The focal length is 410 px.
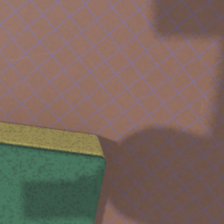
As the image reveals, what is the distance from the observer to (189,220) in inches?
12.71

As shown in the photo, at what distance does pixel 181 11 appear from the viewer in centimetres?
26.9

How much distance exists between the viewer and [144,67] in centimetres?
27.8

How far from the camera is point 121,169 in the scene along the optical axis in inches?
11.80

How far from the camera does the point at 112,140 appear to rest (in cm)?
29.1

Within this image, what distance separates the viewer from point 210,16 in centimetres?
27.4

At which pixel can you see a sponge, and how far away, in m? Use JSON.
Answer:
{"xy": [9, 186], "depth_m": 0.246}

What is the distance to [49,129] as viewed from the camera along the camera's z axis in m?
0.28
